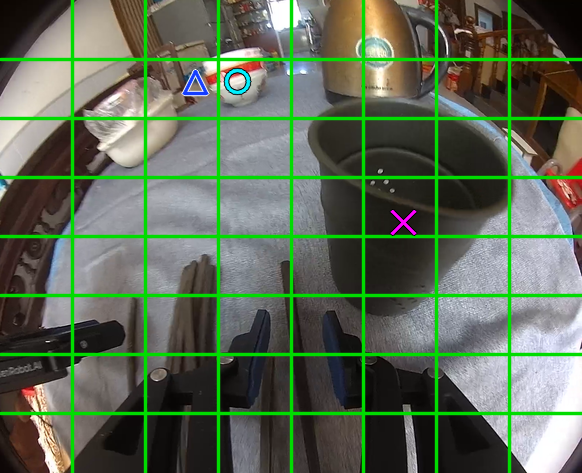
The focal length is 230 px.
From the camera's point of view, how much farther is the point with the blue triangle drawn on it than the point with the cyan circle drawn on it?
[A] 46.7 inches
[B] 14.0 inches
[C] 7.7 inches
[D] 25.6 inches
[A]

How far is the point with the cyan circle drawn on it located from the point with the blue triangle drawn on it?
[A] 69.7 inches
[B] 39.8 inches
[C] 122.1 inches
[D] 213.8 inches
[A]

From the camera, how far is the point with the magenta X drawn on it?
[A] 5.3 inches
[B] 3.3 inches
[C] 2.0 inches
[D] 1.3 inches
[C]

